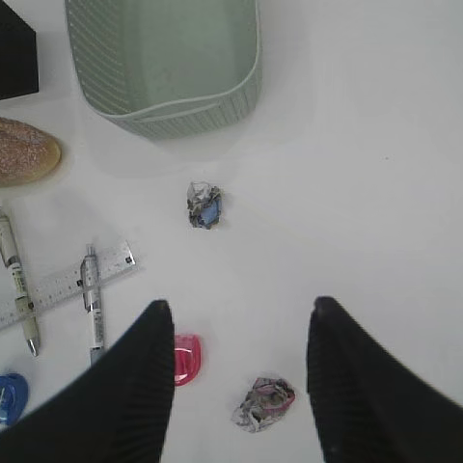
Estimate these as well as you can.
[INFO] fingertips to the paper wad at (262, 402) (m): 0.29
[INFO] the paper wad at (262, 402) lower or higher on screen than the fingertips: lower
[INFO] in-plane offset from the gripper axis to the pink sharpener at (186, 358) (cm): 4 to the left, then 21 down
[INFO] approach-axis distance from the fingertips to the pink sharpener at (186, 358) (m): 0.22
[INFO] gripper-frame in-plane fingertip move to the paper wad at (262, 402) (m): 0.02 to the right, then 0.22 down
